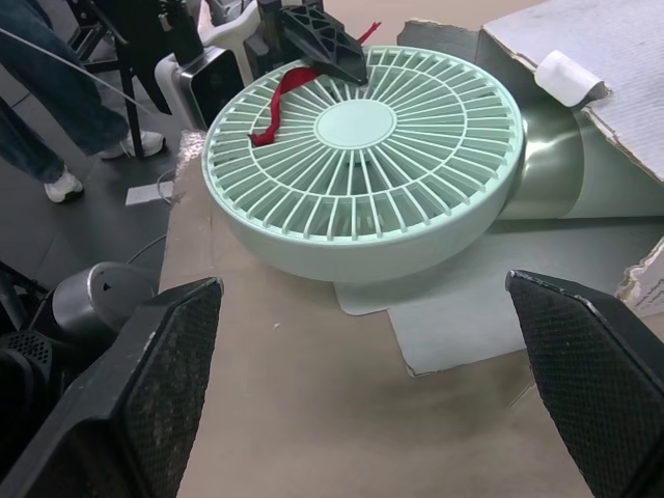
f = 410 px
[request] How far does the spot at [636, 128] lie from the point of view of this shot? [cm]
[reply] Approximately 14.9cm.
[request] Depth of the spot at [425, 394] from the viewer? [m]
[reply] Approximately 0.180m.
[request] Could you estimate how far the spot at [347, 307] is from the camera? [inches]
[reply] Approximately 8.4in.
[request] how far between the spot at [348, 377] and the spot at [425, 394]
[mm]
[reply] Approximately 36mm.
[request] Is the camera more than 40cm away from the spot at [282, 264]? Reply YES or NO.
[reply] NO.
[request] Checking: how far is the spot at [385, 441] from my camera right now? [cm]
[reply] Approximately 17.0cm.
